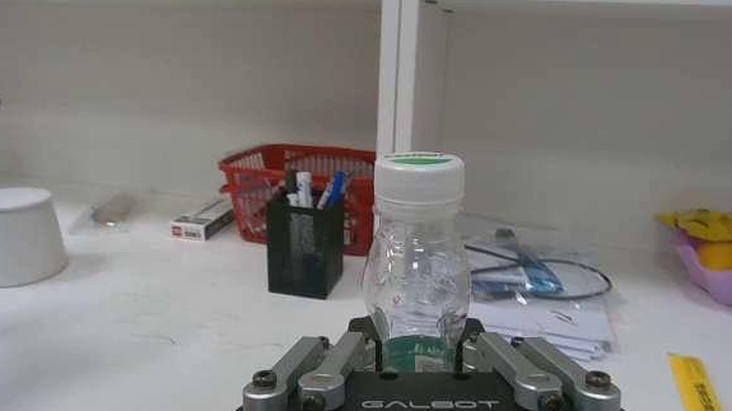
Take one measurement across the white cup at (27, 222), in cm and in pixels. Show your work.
True size ≈ 11.6 cm
Edges: (27, 187), (27, 284)
Size in the image = 284 - 187 = 97 px
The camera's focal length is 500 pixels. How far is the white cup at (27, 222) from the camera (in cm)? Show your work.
Distance from the camera = focal length × true size / size in the image = 500 × 11.6 / 97 = 59.8 cm
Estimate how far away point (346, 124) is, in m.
0.806
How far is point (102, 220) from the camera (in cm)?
76.0
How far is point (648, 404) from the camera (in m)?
0.422
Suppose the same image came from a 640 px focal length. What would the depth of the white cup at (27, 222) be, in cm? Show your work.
Distance from the camera = focal length × true size / size in the image = 640 × 11.6 / 97 = 76.5 cm
